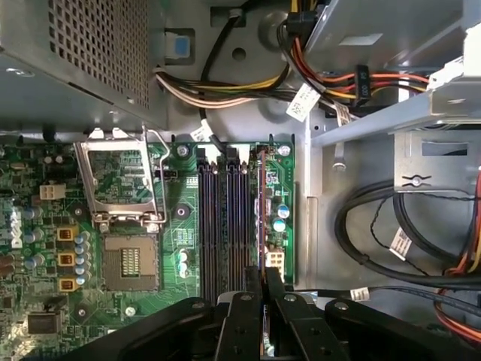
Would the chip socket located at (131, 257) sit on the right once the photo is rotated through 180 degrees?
yes
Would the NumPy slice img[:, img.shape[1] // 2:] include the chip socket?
no
